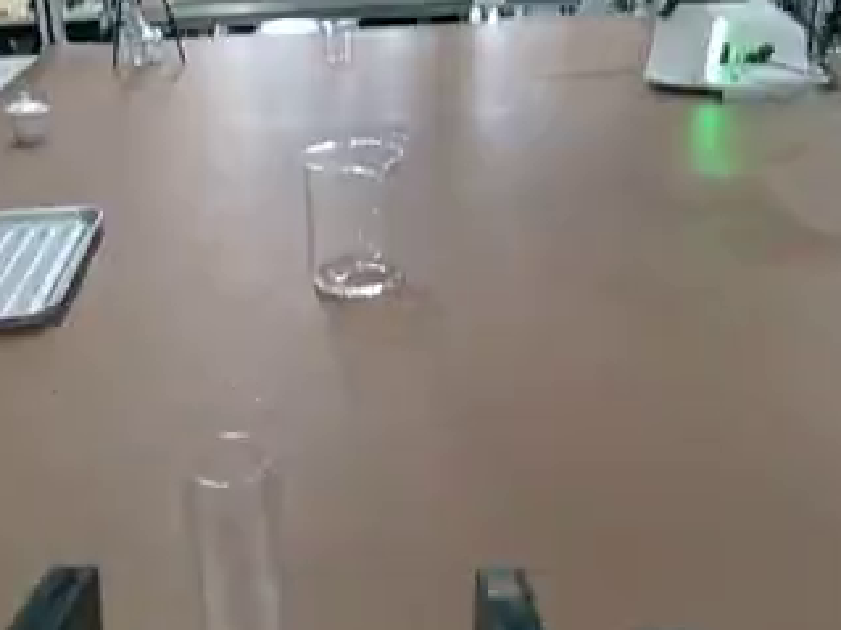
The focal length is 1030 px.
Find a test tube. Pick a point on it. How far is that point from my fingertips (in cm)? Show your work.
Where the fingertips would meet: at (290, 610), depth ≈ 15.6 cm
Test tube: at (230, 494), depth ≈ 20.5 cm
Forward = object depth − fingertip depth = 20.5 − 15.6 = 4.9 cm
Right of the fingertips ≈ -1.5 cm
Down from the fingertips ≈ -0.7 cm
Straight-line distance = √(forward² + right² + down²) = √(4.9² + (-1.5)² + (-0.7)²) = 5.2 cm
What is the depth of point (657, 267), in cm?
76.2
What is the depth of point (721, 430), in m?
0.543
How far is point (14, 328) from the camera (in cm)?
71.8
